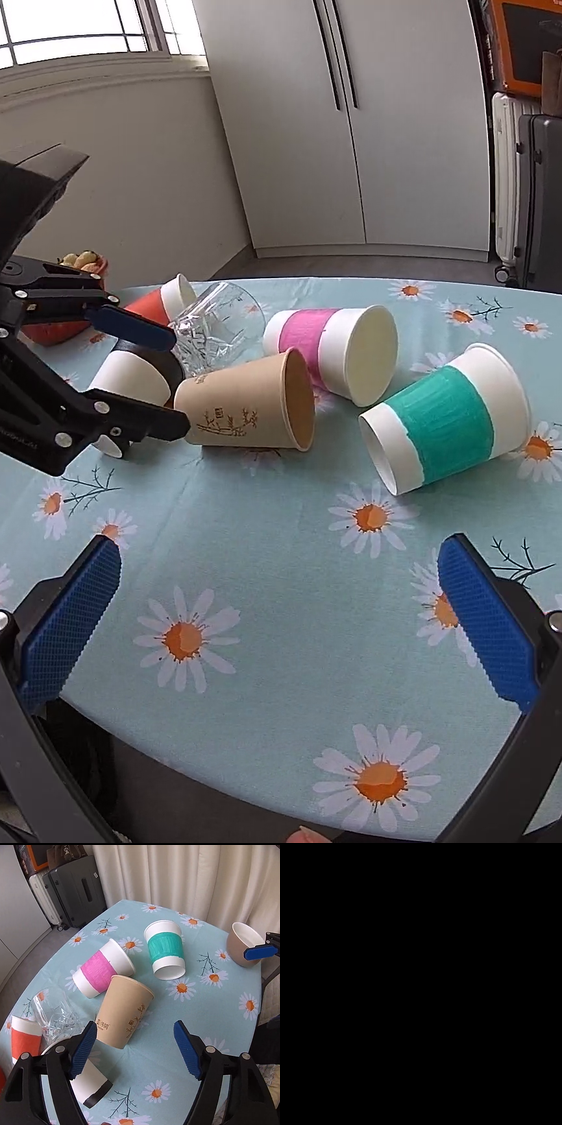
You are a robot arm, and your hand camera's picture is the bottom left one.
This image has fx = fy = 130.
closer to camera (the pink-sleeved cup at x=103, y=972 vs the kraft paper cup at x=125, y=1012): The kraft paper cup.
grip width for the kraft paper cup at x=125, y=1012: 56 mm.
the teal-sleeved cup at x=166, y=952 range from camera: 199 mm.
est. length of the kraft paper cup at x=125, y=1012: 89 mm.
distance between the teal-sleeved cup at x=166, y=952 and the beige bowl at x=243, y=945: 167 mm.
